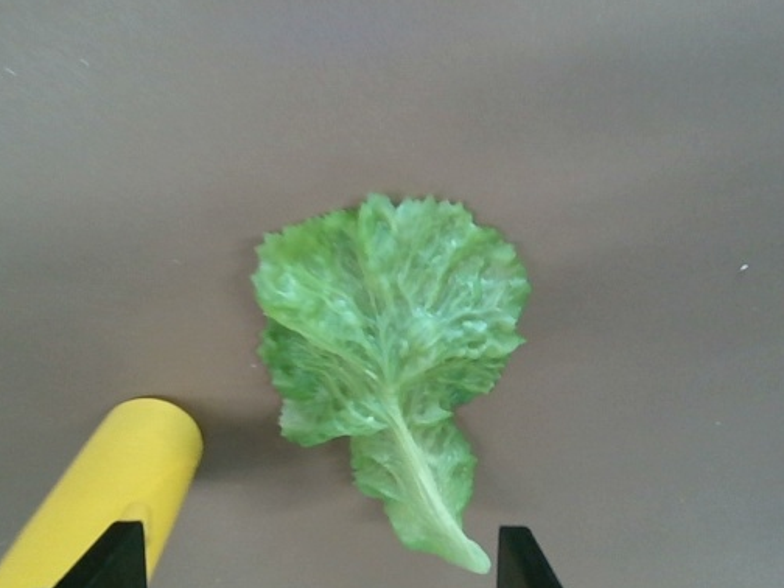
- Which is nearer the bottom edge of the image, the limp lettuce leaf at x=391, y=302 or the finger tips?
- the finger tips
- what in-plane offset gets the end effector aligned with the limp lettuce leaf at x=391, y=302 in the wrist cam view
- right by 22 mm, then up by 57 mm
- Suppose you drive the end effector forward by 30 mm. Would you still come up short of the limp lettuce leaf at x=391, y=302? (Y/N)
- Y
